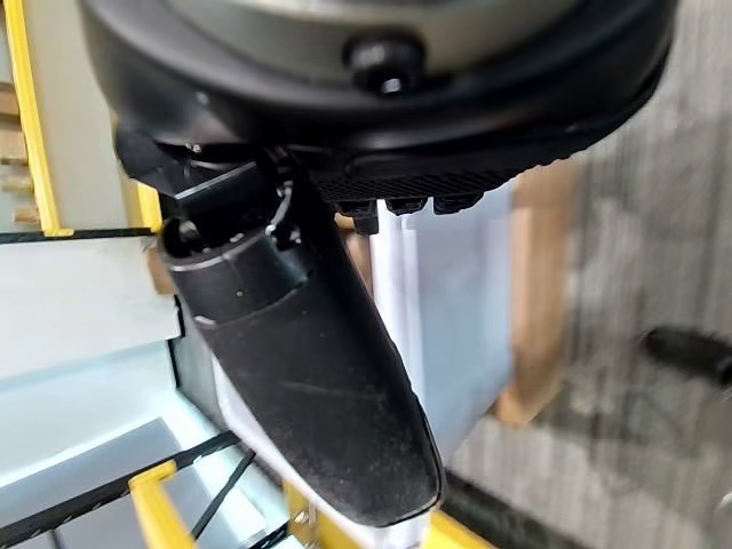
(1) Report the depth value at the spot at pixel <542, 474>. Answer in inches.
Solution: 27.1 inches
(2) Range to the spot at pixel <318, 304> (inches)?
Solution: 2.7 inches
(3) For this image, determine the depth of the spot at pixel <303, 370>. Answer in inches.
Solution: 2.8 inches
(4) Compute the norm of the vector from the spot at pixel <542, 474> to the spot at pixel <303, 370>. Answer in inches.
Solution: 31.8 inches
